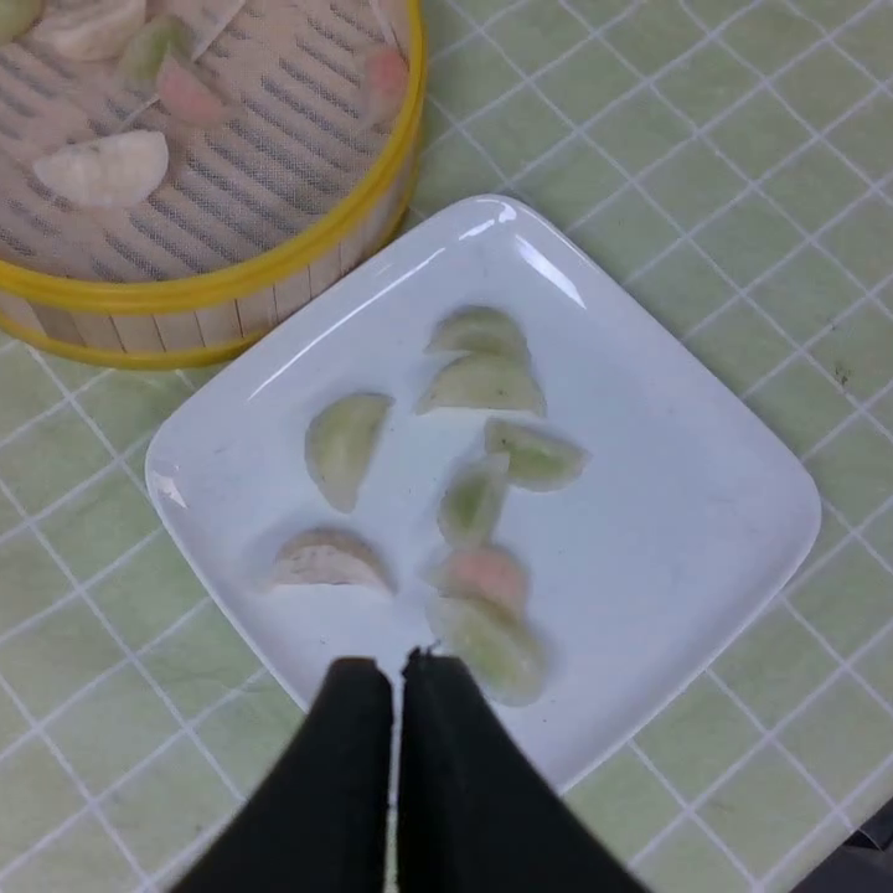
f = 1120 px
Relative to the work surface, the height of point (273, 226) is 0.03 metres.
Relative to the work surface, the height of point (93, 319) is 0.05 metres.
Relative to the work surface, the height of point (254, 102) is 0.03 metres.
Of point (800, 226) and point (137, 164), point (137, 164) is higher.
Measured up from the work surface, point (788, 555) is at 0.02 metres.
